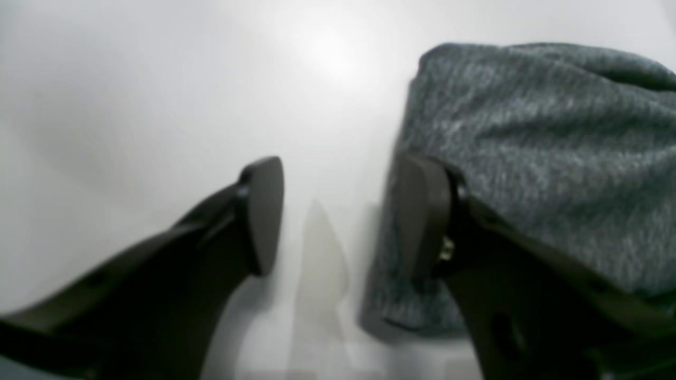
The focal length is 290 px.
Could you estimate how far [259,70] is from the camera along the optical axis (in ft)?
0.460

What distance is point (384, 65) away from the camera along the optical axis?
0.147 m

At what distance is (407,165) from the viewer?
9.9 cm

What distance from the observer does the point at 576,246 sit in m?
0.126

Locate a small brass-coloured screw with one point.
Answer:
(446, 247)

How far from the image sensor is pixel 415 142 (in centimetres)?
13.1

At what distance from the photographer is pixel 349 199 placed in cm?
14.2

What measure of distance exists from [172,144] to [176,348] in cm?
10.0

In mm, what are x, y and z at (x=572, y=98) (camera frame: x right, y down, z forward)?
(105, -43, 131)

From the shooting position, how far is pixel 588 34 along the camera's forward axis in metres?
0.161

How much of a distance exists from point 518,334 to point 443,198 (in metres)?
0.037

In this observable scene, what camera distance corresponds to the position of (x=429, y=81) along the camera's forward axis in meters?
0.133

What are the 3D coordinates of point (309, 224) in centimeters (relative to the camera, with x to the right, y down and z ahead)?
(-1.6, 1.5, 14.0)

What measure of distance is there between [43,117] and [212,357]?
0.136 m

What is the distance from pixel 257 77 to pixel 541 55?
0.457ft
